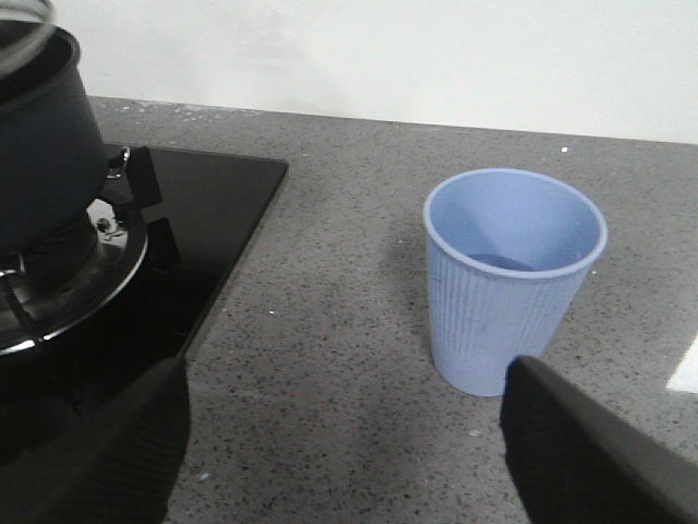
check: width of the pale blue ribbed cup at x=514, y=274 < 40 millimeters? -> No.
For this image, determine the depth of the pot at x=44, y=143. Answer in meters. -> ~0.280 meters.
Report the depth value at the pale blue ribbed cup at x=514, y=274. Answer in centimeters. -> ~22.2 centimeters.
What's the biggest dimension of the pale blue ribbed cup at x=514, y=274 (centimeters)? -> ~11.9 centimeters.
